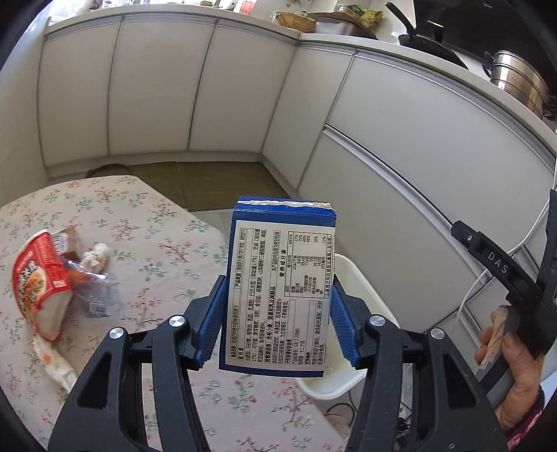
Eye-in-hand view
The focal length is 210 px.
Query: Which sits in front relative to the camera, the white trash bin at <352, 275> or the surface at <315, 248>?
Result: the surface at <315, 248>
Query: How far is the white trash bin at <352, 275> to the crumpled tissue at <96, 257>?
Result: about 45.0 centimeters
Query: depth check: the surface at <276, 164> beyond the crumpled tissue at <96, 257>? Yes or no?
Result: yes
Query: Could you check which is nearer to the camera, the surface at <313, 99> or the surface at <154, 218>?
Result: the surface at <154, 218>
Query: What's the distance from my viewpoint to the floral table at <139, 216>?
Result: about 33.6 centimeters
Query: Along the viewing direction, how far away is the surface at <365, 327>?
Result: about 7.3 centimeters
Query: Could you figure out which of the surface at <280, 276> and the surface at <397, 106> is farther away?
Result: the surface at <397, 106>
